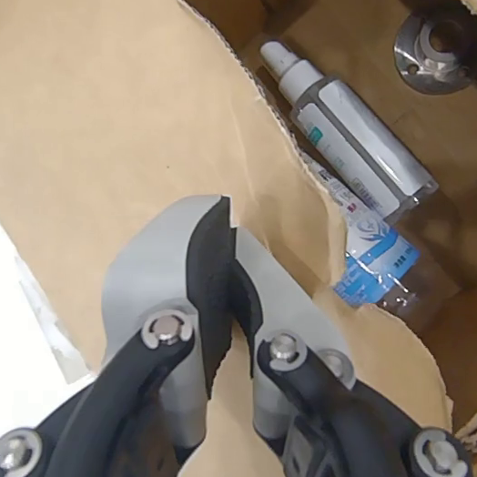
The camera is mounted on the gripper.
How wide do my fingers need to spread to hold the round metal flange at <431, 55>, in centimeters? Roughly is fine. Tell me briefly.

Somewhere near 5 centimeters.

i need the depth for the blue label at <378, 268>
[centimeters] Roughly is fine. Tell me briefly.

23 centimeters or so.

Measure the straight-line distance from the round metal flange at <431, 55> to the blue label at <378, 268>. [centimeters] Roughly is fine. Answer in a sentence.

That's roughly 14 centimeters.

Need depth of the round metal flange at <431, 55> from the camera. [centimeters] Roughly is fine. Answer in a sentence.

It's about 27 centimeters away.

